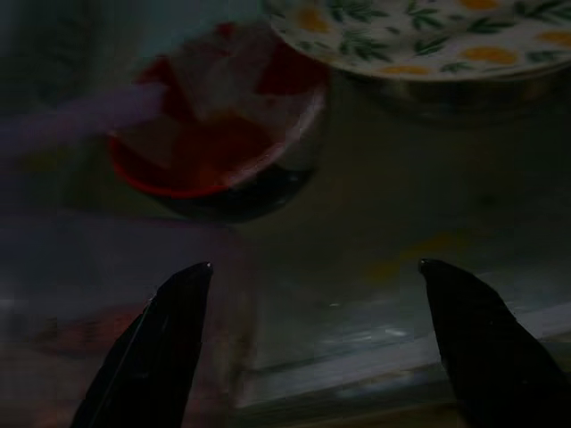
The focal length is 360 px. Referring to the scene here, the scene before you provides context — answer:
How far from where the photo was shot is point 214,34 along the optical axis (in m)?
0.21

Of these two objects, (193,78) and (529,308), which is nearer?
(529,308)

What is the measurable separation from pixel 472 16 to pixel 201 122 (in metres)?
0.15

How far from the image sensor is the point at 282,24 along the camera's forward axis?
17.4 centimetres

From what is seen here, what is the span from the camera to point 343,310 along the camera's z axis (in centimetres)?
18.1

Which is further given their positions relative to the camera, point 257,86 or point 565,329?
point 257,86

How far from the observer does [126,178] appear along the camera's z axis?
0.529 ft

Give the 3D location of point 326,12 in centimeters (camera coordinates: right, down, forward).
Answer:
(2.0, -9.8, 17.8)

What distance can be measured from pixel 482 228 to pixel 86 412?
0.18m

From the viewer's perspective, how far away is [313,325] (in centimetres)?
18.1

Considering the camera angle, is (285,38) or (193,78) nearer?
(285,38)

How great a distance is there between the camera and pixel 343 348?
0.17m

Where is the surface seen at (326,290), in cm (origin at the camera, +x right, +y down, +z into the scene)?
(2.1, 4.2, 18.7)

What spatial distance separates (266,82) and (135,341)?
7.15 inches

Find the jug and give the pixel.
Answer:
[90, 267]

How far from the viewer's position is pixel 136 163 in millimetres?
178

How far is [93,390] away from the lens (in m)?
0.06

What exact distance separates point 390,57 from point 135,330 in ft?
0.45
